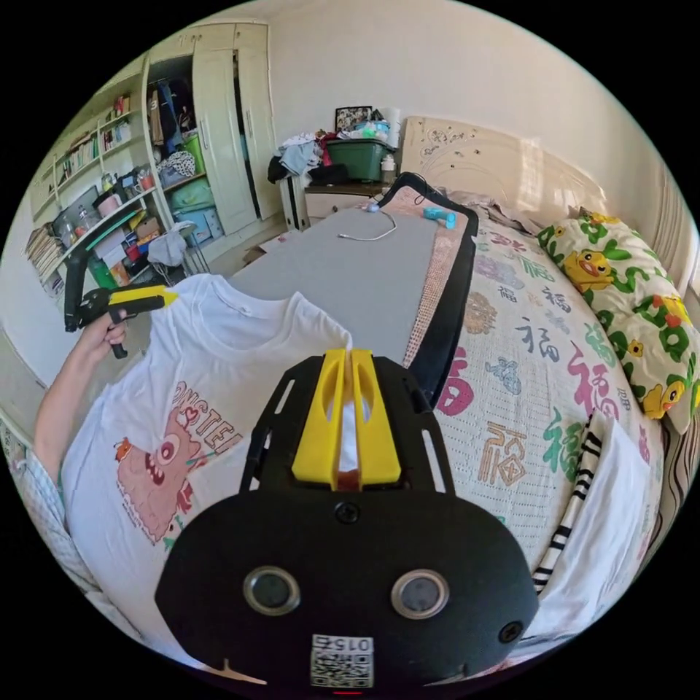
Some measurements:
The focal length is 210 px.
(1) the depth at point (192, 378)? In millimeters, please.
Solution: Roughly 317 mm.
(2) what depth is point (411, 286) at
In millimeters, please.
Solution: About 470 mm.
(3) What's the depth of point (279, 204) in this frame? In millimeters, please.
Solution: It's 2160 mm away.
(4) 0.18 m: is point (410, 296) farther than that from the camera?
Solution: yes
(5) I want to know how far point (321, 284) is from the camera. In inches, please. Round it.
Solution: Depth: 19 in.
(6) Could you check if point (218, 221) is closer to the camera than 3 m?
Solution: yes
